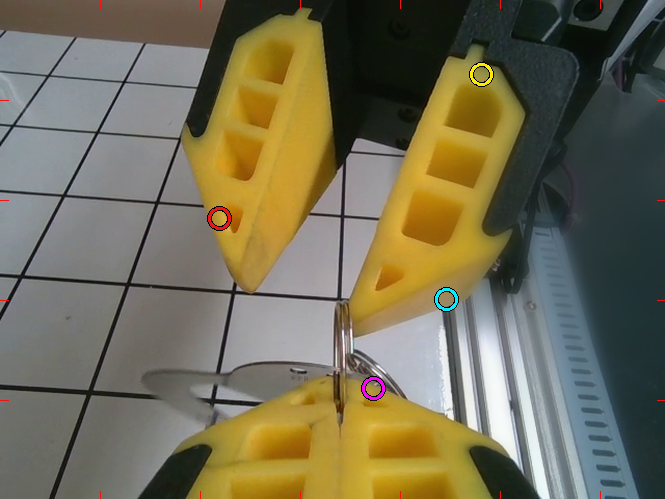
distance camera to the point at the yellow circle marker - 85 mm
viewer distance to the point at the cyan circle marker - 99 mm
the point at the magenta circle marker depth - 85 mm
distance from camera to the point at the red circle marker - 94 mm
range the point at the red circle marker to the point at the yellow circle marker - 65 mm
